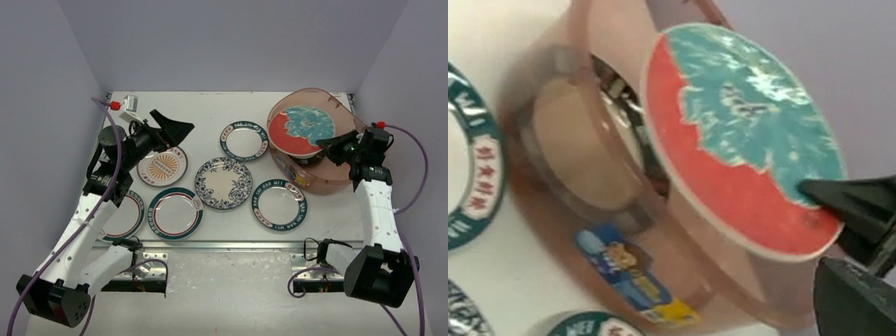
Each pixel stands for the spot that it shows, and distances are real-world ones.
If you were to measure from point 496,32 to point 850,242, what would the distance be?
0.416 meters

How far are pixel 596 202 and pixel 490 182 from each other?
0.099 metres

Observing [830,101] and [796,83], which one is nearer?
[796,83]

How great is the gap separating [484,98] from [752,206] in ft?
0.956

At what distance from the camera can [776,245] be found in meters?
0.485

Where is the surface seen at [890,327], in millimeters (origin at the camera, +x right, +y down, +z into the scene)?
(35, 26, 104)

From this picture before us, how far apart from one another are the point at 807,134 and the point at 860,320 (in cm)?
47.4

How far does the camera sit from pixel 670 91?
0.500m

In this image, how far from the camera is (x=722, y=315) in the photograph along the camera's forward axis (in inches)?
23.18

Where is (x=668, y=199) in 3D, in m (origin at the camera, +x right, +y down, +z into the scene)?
(-0.003, 0.025, 0.518)

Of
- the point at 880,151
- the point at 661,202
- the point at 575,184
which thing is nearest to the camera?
the point at 661,202

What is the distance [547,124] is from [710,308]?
21.9 cm

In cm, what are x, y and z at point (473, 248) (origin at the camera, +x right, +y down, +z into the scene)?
(-16.8, 6.9, 53.7)

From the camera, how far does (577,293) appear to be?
0.607 metres

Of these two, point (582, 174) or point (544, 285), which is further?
point (544, 285)

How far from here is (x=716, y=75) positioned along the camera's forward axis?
0.545 meters

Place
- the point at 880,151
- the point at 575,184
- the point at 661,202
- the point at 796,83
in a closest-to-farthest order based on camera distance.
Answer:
the point at 661,202 → the point at 575,184 → the point at 796,83 → the point at 880,151

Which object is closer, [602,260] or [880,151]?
[602,260]

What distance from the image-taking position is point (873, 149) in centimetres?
84.1

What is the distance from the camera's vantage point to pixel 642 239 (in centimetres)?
53.3

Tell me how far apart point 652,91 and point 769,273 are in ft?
0.696

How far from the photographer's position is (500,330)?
1.711 ft

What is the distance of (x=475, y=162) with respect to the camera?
567 mm
